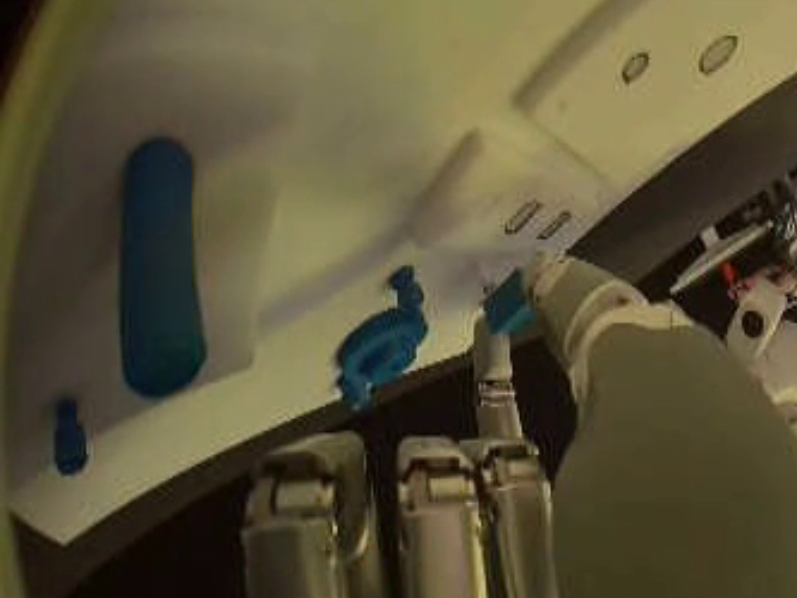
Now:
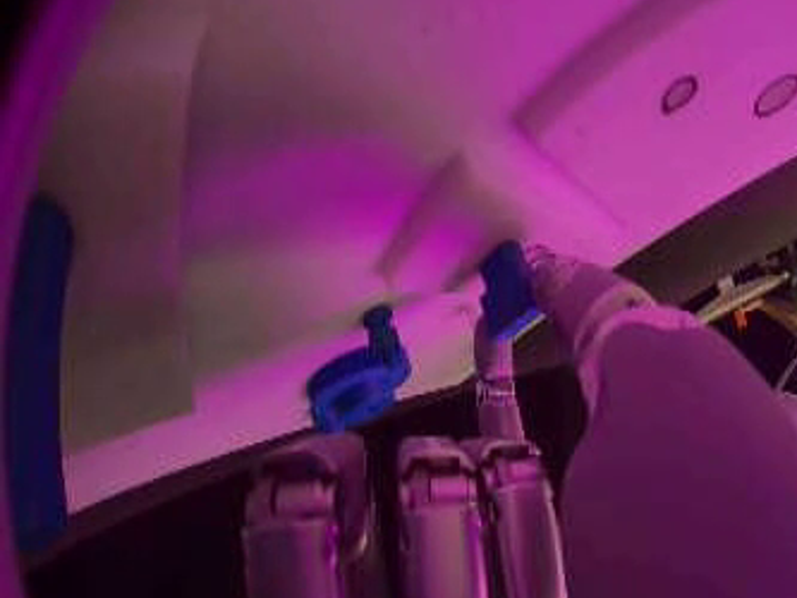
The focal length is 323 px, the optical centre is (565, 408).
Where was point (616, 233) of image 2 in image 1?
[598, 187]
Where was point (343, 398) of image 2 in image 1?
[369, 360]
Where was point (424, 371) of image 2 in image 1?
[443, 335]
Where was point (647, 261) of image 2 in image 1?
[628, 214]
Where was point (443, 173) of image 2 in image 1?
[461, 147]
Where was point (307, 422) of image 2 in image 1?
[334, 393]
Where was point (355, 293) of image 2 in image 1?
[384, 253]
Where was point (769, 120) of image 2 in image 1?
[716, 76]
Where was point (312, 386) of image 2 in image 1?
[341, 353]
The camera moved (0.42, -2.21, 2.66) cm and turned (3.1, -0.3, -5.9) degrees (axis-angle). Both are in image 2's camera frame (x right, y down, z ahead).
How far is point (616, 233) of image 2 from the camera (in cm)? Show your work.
In image 1: (598, 187)
Lens distortion: too large to triangulate
Depth ≈ 16.5 cm
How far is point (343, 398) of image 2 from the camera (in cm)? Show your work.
In image 1: (369, 360)
Lens distortion: too large to triangulate
Depth ≈ 15.4 cm
